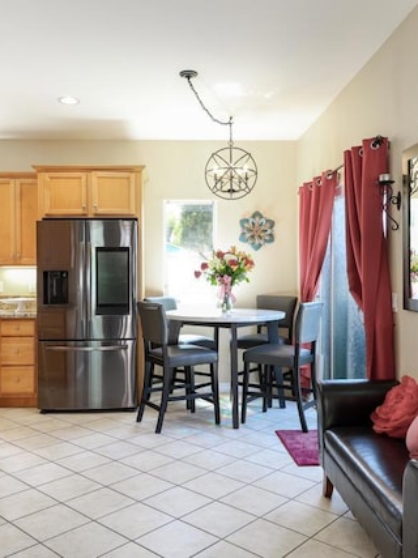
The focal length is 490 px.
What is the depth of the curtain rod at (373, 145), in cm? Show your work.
Endpoints: (327, 173), (383, 136)
True span ≈ 44.4 cm
Apparent span = √((383 − 327)² + (173 − 136)²) = 67 px
Depth = focal length × true span ÷ apparent span = 490 × 44.4 ÷ 67 = 324.7 cm
